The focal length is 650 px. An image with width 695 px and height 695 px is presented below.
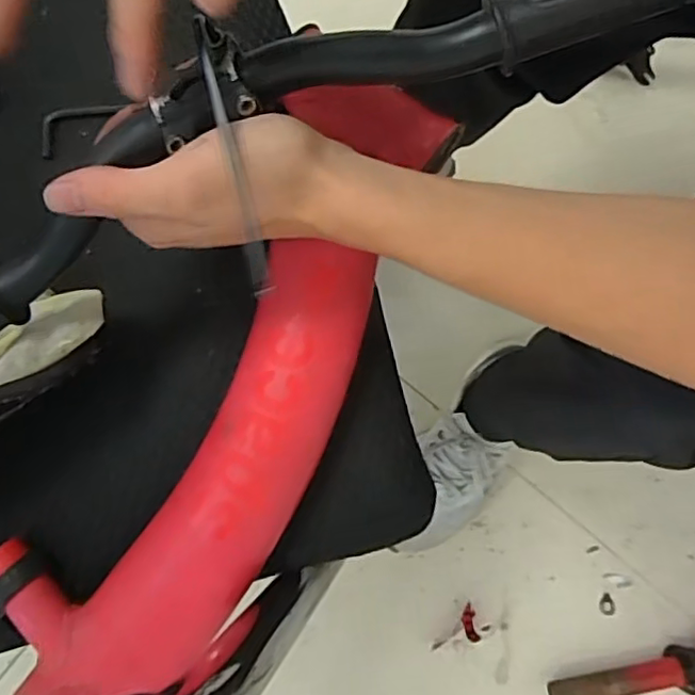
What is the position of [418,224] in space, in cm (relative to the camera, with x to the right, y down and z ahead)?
(2.7, -4.9, 25.0)

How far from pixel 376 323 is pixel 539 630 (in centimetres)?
59.9

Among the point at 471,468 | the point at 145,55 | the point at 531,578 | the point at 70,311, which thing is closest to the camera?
the point at 145,55

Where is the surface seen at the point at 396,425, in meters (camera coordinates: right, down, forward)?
(0.026, 0.041, 0.369)

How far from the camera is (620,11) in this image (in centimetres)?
24.4

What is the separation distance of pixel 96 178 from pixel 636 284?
209mm

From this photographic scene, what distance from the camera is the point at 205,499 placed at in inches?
13.21

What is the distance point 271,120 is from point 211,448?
17.4 centimetres

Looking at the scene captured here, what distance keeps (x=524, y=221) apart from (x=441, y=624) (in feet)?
2.17

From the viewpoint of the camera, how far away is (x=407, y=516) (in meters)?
0.38

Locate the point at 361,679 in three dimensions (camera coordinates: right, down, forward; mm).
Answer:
(14, 365, 779)

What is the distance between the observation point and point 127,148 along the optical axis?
254 millimetres

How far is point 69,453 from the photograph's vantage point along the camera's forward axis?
0.37 m

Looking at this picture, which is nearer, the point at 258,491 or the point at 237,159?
the point at 237,159

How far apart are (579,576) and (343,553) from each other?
1.759 ft

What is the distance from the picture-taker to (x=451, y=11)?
35.0 cm

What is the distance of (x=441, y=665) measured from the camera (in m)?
0.79

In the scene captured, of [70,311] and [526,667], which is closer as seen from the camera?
[70,311]

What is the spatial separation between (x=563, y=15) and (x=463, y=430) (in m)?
0.52

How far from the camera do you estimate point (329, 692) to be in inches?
30.34

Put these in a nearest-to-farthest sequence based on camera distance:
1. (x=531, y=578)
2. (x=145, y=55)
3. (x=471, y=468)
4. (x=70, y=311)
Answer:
1. (x=145, y=55)
2. (x=70, y=311)
3. (x=471, y=468)
4. (x=531, y=578)

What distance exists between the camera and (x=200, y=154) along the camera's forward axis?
0.23 m

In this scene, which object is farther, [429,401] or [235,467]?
[429,401]
